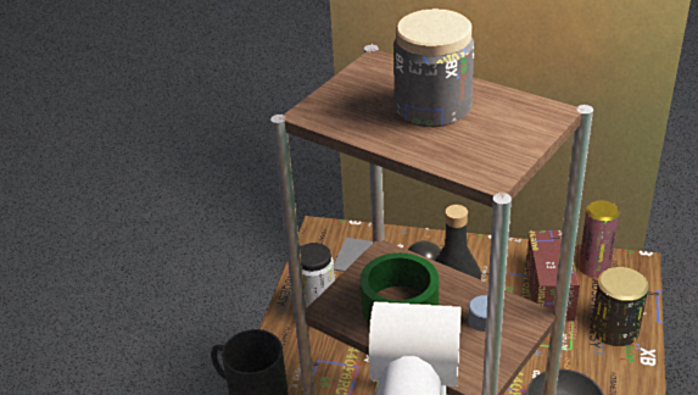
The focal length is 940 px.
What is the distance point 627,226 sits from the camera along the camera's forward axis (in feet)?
6.793

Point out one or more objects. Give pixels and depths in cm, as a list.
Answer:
- can [598,238]: 159.0 cm
- mug [255,389]: 137.6 cm
- box [547,268]: 155.2 cm

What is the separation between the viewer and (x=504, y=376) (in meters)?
1.085

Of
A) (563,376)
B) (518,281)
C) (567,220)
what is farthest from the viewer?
(518,281)

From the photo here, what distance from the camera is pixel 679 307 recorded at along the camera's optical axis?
245.9 centimetres

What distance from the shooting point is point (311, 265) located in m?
1.494

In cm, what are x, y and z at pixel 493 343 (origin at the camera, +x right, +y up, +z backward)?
(14.9, -15.0, -97.9)

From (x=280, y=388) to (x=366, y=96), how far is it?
1.842 ft

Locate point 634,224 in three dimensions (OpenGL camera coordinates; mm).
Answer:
(609, -59, -2065)

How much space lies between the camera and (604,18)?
1.795 metres

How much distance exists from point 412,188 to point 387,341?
1.403 meters

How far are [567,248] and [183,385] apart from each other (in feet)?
4.768

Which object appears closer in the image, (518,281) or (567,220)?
(567,220)

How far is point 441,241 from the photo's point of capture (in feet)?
5.718

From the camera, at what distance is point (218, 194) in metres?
2.935

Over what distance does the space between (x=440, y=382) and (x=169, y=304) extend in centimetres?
189.2

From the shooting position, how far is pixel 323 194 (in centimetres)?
290.8
